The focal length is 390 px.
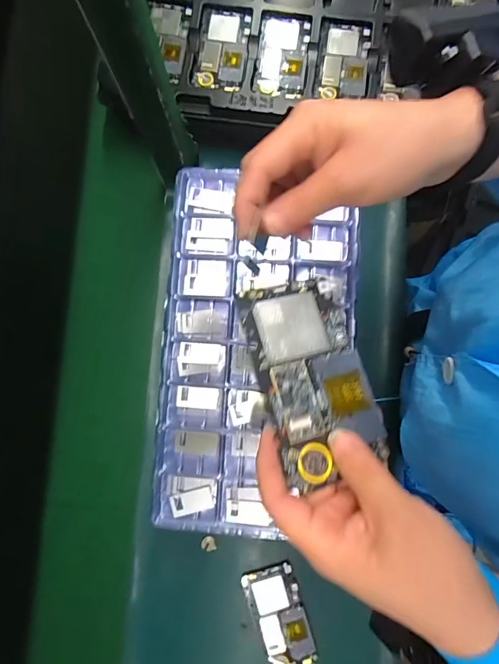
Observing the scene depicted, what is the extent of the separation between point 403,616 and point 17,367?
25.89 inches

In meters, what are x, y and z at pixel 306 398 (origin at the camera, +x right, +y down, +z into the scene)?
(0.034, 0.040, 0.234)

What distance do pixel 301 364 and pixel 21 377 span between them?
0.585m

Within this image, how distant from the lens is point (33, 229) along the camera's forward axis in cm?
62.5

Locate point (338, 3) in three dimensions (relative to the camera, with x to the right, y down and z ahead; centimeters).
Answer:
(12.6, -46.5, 54.6)

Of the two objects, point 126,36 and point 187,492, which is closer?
point 126,36

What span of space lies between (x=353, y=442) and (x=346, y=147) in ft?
0.522

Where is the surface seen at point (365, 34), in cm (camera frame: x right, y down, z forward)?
(16.3, -41.8, 54.1)

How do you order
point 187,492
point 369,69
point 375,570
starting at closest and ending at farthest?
1. point 375,570
2. point 187,492
3. point 369,69

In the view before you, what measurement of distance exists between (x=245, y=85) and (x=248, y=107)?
3.8cm

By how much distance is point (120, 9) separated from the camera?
11.90 inches

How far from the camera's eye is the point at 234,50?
1.764 ft

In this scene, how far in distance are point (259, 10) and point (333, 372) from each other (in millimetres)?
562

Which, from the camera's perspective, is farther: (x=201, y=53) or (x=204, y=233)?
(x=201, y=53)

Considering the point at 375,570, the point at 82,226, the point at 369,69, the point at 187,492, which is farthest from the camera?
the point at 82,226

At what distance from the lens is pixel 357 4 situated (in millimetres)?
544

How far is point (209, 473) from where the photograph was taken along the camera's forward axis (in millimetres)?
405

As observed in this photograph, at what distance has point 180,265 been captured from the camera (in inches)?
16.97

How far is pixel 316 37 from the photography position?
54.7cm

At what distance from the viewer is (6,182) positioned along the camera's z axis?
58.2 centimetres

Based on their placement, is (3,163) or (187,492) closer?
(187,492)

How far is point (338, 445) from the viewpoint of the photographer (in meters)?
0.217

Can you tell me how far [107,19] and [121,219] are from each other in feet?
1.166
